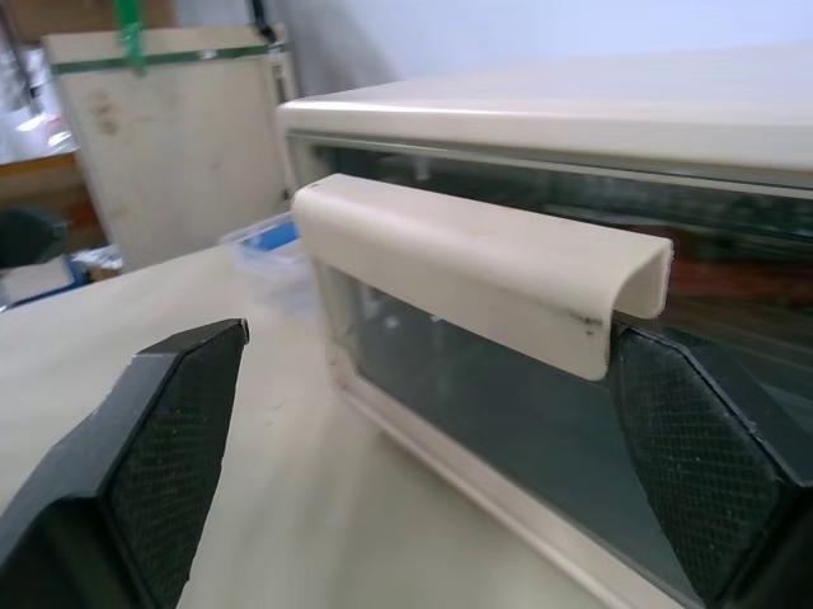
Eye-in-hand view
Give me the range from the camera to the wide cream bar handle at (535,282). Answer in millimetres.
roughly 101 mm
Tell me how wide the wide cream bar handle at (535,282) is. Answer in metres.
roughly 0.035 m
